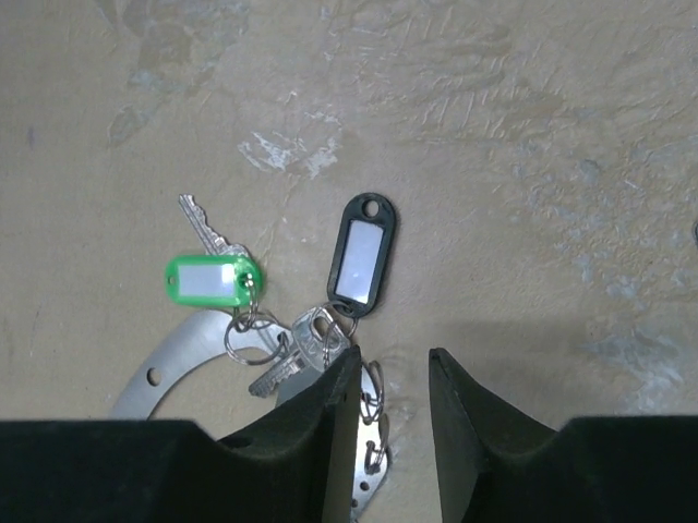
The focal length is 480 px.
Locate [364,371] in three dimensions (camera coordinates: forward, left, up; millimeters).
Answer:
(186, -7, -43)

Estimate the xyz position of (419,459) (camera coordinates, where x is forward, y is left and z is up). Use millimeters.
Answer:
(180, -27, -77)

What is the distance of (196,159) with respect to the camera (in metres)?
0.215

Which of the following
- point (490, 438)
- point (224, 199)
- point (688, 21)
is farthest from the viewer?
point (224, 199)

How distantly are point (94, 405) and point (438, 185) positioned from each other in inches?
8.17

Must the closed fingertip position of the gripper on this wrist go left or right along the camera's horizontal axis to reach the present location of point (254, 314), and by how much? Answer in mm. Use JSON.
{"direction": "left", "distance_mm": 54}

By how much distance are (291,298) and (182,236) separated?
0.061 meters

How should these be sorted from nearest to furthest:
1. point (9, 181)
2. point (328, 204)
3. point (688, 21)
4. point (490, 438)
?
point (490, 438) → point (688, 21) → point (328, 204) → point (9, 181)

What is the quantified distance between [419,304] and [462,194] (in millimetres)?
44

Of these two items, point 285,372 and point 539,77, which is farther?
point 285,372

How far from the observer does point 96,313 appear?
0.811ft

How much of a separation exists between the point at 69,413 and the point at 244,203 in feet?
0.511

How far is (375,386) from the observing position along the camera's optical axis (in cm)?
18.6

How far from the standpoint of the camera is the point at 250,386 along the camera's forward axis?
0.211 metres

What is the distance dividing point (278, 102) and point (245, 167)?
0.030 metres

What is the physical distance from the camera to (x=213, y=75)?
0.209 metres

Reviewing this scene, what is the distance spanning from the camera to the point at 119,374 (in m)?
0.244

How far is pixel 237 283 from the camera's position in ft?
0.670

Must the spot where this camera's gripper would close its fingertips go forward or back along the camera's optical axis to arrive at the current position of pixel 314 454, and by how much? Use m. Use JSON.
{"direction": "back", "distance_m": 0.078}

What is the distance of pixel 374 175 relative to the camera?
18.0 cm

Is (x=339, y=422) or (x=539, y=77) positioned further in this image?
(x=539, y=77)

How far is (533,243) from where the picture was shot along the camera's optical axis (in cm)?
15.7

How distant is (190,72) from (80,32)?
0.069 m

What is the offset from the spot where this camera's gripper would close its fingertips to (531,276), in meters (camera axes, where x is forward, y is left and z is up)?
(0.011, -0.049, 0.023)

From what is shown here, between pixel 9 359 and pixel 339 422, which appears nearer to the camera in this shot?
pixel 339 422

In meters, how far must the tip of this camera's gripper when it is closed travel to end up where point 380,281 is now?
0.037

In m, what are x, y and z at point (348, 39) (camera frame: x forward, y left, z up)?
(0.181, 0.000, 0.084)
